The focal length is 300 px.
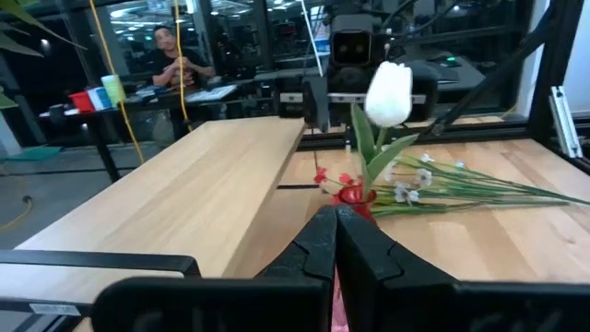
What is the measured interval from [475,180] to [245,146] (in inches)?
15.53

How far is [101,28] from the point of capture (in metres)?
3.148

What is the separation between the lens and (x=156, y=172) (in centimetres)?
38.9

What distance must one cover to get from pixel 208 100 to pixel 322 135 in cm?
131.3

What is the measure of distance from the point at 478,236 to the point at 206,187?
0.368m

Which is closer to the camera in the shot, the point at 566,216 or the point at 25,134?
the point at 566,216

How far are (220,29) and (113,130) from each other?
1553mm

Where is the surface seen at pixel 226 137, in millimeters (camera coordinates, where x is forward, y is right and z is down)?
(481, -115, -50)

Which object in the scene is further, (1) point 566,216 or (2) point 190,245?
(1) point 566,216

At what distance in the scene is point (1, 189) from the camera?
2.937 meters

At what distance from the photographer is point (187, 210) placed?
297mm

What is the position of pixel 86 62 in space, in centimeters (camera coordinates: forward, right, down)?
(322.7, -231.1, -116.7)

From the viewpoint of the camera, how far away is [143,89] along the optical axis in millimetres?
2427

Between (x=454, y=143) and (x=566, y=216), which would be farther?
(x=454, y=143)

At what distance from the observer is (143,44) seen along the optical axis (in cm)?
319.4

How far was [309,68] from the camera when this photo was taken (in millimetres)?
1086

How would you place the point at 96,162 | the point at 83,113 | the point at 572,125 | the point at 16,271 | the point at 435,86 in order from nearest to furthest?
the point at 16,271 → the point at 435,86 → the point at 572,125 → the point at 83,113 → the point at 96,162

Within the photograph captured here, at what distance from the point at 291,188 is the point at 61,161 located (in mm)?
3961

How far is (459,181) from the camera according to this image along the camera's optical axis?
1.691ft

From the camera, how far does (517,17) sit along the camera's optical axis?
9.157 ft

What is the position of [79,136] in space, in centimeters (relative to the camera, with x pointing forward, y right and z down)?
(360.4, -265.7, -39.2)

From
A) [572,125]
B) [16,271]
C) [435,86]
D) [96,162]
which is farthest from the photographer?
[96,162]

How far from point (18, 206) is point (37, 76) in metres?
1.607
